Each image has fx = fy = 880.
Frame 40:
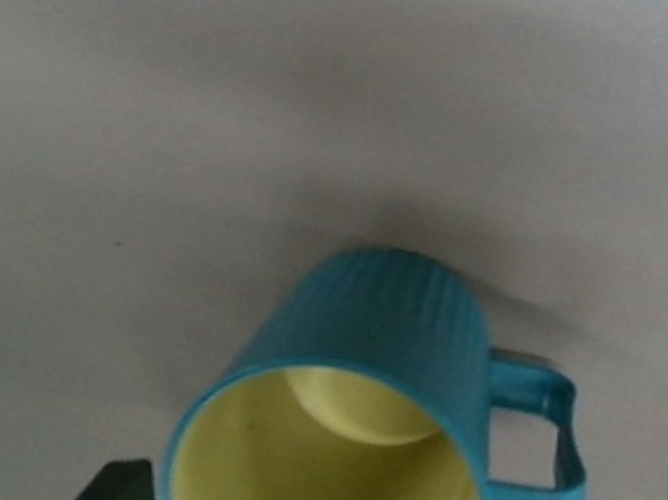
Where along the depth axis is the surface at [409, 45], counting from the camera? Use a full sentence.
The depth of the surface at [409, 45] is 10.9 in.

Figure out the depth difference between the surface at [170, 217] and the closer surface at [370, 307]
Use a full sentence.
Along the optical axis, the surface at [170, 217] lies beyond the surface at [370, 307] by 2.5 in.

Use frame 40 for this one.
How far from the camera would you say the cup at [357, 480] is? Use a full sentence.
The cup at [357, 480] sits 11.8 in from the camera.

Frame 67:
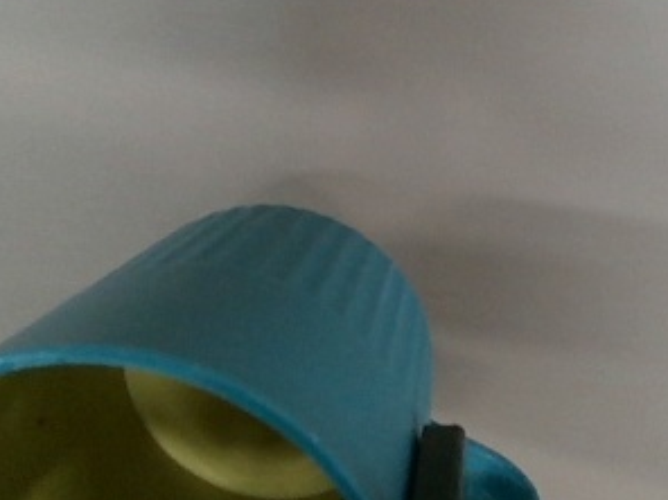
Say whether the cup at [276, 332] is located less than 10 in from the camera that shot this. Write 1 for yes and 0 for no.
1

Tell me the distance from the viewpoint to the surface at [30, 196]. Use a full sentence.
From the lens, the surface at [30, 196] is about 11.2 in away.

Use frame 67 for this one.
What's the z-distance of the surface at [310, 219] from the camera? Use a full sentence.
The camera is separated from the surface at [310, 219] by 8.2 in.

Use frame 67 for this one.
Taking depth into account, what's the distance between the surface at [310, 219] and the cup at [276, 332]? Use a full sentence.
The direct distance between the surface at [310, 219] and the cup at [276, 332] works out to 2.8 in.

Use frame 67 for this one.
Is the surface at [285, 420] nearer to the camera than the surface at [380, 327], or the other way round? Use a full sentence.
Comparing the surface at [380, 327] and the surface at [285, 420], the smaller distance from the camera belongs to the surface at [285, 420].

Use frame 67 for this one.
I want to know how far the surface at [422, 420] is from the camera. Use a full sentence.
The distance from the camera to the surface at [422, 420] is 6.7 in.

